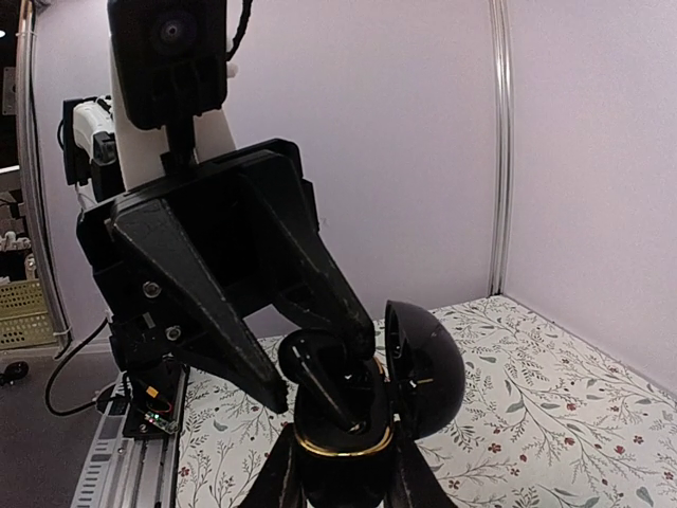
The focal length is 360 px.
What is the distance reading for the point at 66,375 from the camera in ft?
1.65

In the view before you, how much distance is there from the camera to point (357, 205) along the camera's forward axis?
726 millimetres

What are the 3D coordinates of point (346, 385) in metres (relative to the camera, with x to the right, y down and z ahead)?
(0.002, 0.032, 0.082)

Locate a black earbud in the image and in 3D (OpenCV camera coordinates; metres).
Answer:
(314, 370), at (-0.006, 0.027, 0.080)

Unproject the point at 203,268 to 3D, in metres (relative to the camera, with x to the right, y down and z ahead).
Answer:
(-0.038, 0.005, 0.096)

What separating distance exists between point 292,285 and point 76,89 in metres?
0.68

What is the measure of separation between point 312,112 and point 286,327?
0.43 meters

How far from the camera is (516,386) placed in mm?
480

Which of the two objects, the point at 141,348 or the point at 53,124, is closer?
the point at 141,348

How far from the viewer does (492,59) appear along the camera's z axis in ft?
2.37

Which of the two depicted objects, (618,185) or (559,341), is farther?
(559,341)

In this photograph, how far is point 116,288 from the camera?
4.70 inches

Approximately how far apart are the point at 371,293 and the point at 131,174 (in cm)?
69.1

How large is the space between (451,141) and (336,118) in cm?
26.6

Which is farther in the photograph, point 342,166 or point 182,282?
point 342,166

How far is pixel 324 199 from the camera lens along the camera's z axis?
27.66 inches

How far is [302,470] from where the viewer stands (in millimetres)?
68

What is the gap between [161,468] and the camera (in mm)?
347
